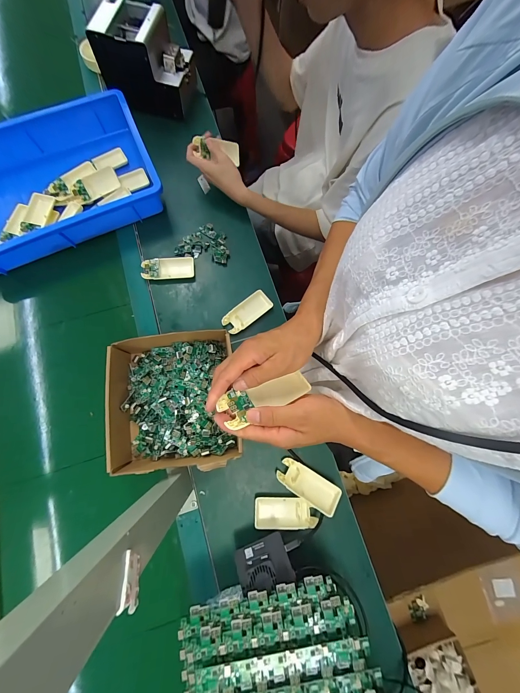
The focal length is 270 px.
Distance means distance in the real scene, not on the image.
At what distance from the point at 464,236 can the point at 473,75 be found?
11.2 centimetres

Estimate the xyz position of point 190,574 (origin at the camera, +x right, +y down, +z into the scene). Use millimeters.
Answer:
(-115, 370, 465)

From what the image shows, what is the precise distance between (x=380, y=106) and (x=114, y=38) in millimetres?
565

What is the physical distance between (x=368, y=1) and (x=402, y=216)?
423 mm

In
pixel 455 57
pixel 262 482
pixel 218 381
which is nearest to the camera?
pixel 455 57

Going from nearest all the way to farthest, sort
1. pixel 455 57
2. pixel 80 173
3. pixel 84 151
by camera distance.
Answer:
1. pixel 455 57
2. pixel 80 173
3. pixel 84 151

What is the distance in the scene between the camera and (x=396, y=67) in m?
0.377

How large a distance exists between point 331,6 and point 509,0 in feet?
1.198

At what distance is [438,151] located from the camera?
17.3cm

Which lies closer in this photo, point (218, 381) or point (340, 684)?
point (218, 381)

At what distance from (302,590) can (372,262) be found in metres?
0.437

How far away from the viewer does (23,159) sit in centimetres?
60.2

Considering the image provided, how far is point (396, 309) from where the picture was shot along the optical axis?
18.2 centimetres

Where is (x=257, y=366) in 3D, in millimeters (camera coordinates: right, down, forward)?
(-3, 20, 293)

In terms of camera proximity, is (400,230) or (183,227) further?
(183,227)

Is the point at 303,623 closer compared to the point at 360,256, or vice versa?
the point at 360,256

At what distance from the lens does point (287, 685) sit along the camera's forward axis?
0.346 m

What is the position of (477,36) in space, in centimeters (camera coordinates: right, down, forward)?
(13.5, -19.3, 16.0)

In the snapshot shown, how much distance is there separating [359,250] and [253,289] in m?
0.367

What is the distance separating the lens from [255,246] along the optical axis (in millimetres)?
591

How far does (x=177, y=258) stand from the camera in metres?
0.555

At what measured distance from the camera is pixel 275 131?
3.983 feet

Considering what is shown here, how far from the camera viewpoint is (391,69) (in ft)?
1.260
